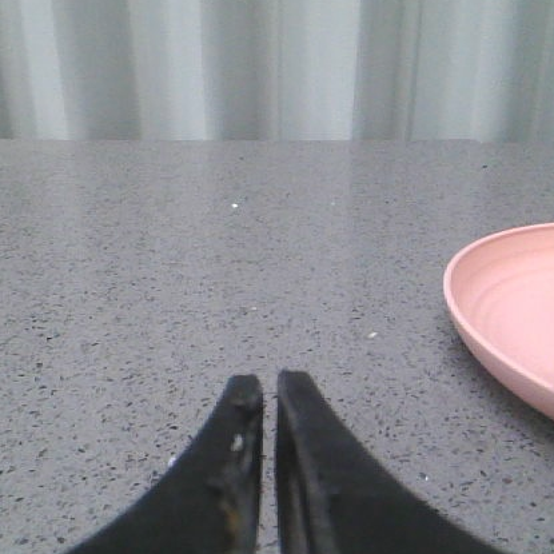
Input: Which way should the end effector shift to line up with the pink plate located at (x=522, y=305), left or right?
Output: right
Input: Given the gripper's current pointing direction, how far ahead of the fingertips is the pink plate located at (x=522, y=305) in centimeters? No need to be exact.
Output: approx. 20 cm
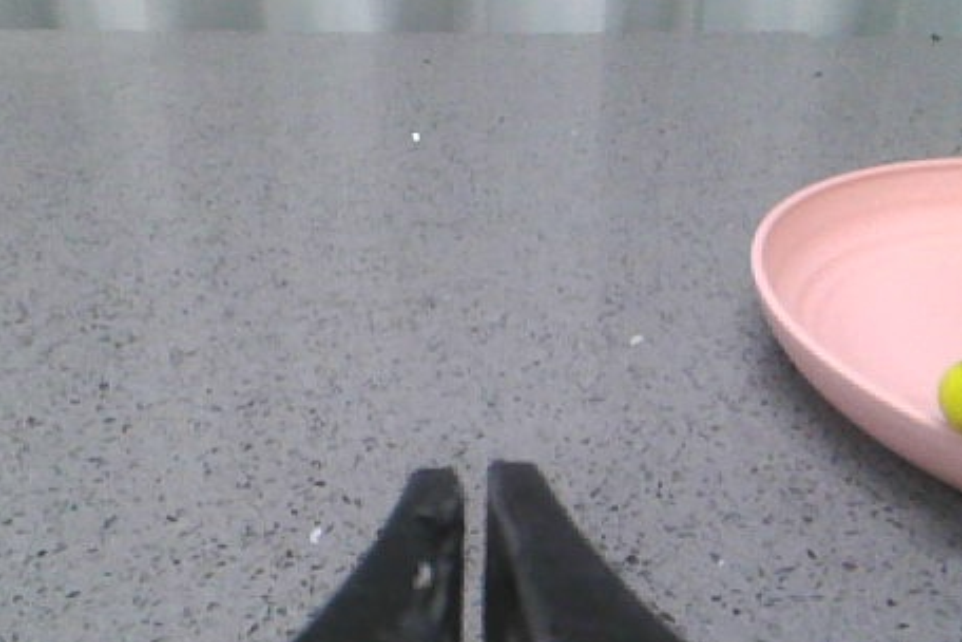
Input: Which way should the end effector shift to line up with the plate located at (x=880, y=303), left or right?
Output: right
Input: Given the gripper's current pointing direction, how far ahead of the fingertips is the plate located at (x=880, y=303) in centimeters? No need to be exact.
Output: approx. 20 cm
